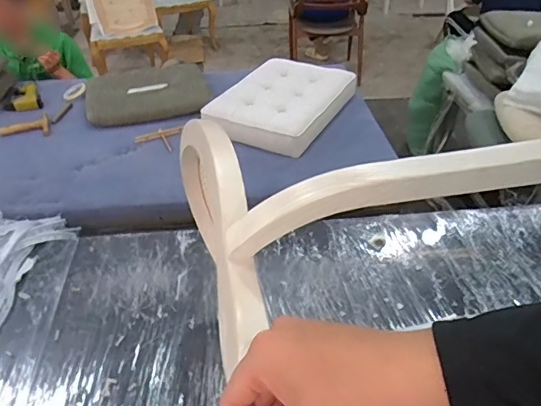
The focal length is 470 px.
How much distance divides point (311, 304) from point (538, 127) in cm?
116.5

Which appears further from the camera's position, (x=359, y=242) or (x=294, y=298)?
(x=359, y=242)

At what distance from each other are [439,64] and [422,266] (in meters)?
1.822

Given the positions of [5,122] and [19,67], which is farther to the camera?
[19,67]

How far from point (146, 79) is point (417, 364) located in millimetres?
1882

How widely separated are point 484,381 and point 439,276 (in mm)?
908

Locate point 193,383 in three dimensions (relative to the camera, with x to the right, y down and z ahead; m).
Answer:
(-0.145, 0.341, 0.889)

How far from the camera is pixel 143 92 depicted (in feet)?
5.956

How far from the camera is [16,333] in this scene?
99.3 cm

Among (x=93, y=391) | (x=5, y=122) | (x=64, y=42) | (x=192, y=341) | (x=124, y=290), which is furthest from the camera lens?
(x=64, y=42)

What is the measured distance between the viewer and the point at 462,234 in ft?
4.000

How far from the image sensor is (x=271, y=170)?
1.511 metres

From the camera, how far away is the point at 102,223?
1.425 meters

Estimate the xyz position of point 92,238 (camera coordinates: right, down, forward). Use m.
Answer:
(-0.466, 0.094, 1.228)

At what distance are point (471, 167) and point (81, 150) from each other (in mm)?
1459

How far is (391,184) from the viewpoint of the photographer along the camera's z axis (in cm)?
43.9

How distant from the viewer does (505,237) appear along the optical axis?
1.215 meters

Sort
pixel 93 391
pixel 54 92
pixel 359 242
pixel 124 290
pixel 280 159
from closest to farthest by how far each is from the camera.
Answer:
pixel 93 391
pixel 124 290
pixel 359 242
pixel 280 159
pixel 54 92

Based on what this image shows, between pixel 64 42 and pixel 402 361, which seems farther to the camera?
pixel 64 42

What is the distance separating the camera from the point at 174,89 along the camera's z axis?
6.055 feet

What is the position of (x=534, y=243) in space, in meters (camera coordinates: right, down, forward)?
(0.677, 0.103, 1.204)

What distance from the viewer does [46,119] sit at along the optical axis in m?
1.717

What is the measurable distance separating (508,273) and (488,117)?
962 mm
